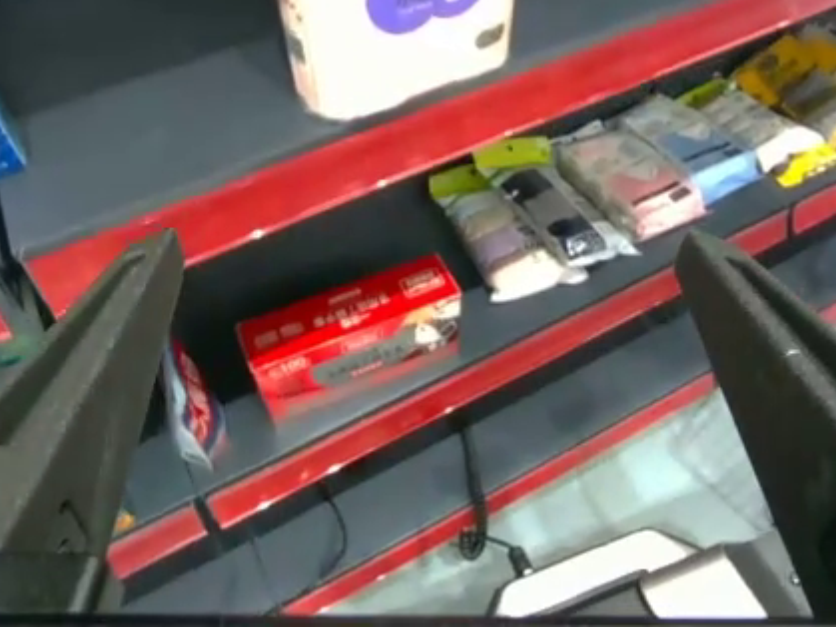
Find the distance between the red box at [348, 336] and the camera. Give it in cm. It's about 68.1 cm away.
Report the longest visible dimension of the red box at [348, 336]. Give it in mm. I'd say 232 mm.
